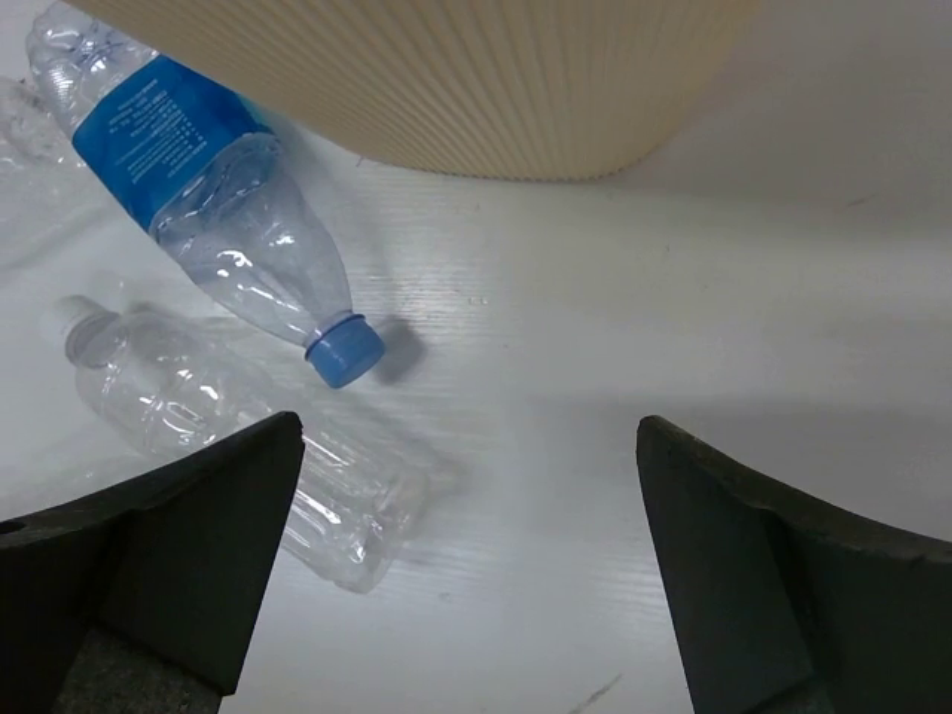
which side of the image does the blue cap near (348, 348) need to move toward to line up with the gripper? right
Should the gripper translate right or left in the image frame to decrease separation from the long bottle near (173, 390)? left
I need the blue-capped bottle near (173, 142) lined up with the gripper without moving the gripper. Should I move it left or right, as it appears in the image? right
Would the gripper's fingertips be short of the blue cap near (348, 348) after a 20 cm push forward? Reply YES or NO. NO
